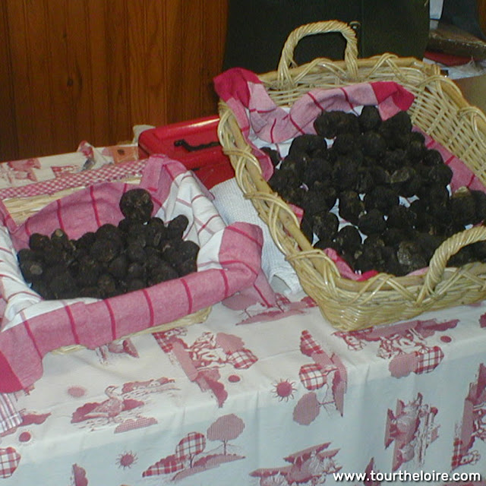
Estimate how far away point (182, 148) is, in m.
1.123
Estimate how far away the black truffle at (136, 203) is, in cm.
88.9
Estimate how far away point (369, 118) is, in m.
1.012
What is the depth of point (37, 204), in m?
0.937
